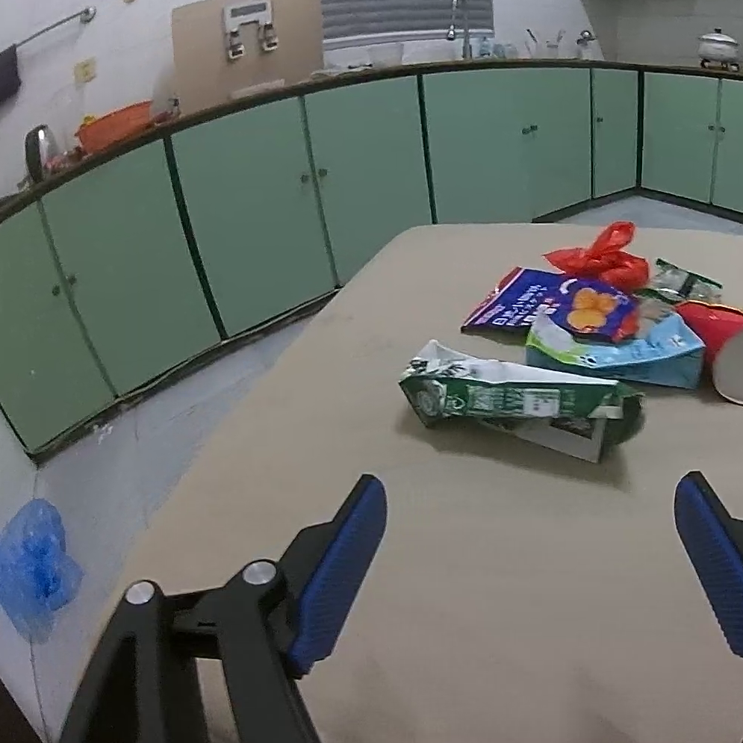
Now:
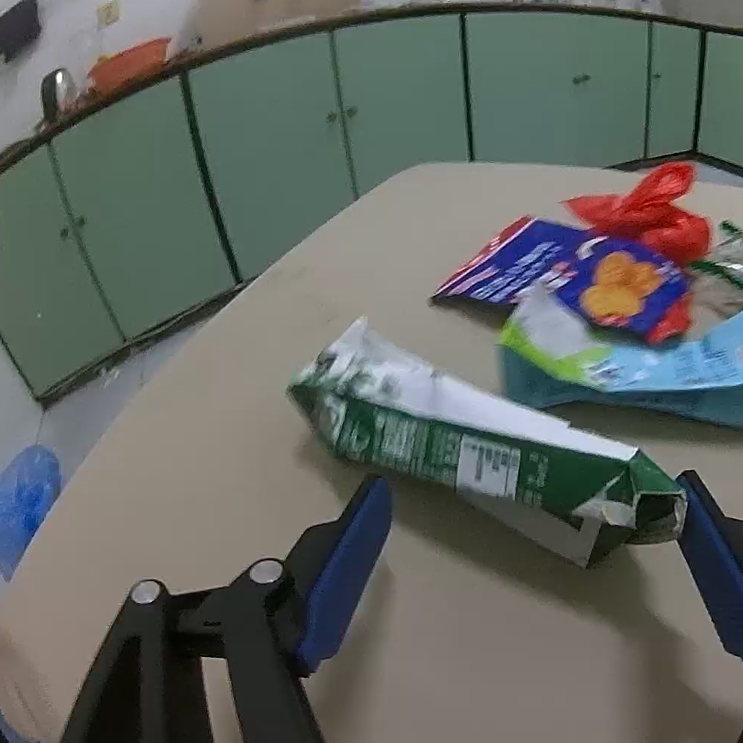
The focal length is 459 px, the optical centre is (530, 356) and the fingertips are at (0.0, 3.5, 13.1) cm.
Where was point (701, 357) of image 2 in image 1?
[646, 347]
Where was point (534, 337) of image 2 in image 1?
[544, 342]
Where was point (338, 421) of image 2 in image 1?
[443, 393]
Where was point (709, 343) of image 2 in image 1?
[650, 338]
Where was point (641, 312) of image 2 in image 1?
[605, 324]
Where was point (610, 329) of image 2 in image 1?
[588, 335]
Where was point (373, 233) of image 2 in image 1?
[398, 285]
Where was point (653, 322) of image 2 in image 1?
[614, 329]
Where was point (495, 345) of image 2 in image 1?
[525, 346]
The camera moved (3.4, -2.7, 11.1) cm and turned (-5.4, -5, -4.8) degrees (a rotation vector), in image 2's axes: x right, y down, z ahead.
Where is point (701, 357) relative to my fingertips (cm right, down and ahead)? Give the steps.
In image 1: (646, 347)
Lens distortion: small
Corrected for the turn = (646, 347) rotated by (5.4, 5, 4.8) degrees = (693, 315)
Parallax in y = 315 - 357 = -42 px
Pixels from centre = 315 - 356 = -41 px
Depth = (focal length × move down - pixels from centre × move ahead) / parallax = (459 × (-2.7) - (-41) × 11.1) / (-42) = (-1239.3 - (-455.1)) / (-42) = -784.2 / (-42) = 18.7 cm
Right of the camera ≈ 7.3 cm
Down from the camera ≈ 0.1 cm
Offset = (right, down, depth) - fingertips = (7.3, 0.1, 18.7) - (0.0, 3.5, 13.1) = (7.3, -3.4, 5.6) cm
Between the fingers? no
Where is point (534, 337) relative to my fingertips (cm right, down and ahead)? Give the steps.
In image 1: (544, 342)
Lens distortion: small
Corrected for the turn = (544, 342) rotated by (5.4, 5, 4.8) degrees = (588, 301)
Parallax in x = 588 - 534 = 54 px
Pixels from centre = 588 - 530 = 58 px
Depth = (focal length × move right - pixels from centre × move ahead) / parallax = (459 × 3.4 - 58 × 11.1) / 54 = (1560.6 - 643.8) / 54 = 916.8 / 54 = 17.0 cm
Right of the camera = (x - centre x) × depth / focal length = (534 - 530) × 17.0 / 459 = 0.1 cm
Down from the camera = (y - centre y) × depth / focal length = (337 - 356) × 17.0 / 459 = -0.7 cm
Offset = (right, down, depth) - fingertips = (0.1, -0.7, 17.0) - (0.0, 3.5, 13.1) = (0.1, -4.2, 3.9) cm
Between the fingers? no
